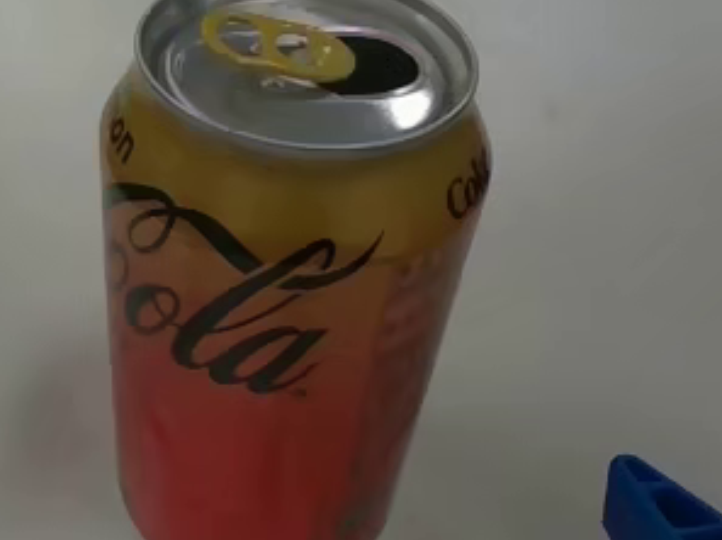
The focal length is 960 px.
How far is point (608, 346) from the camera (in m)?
0.28
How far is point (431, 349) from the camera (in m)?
0.18
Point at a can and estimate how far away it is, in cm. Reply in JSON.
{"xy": [292, 271], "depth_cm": 14.5}
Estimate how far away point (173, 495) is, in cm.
19.6
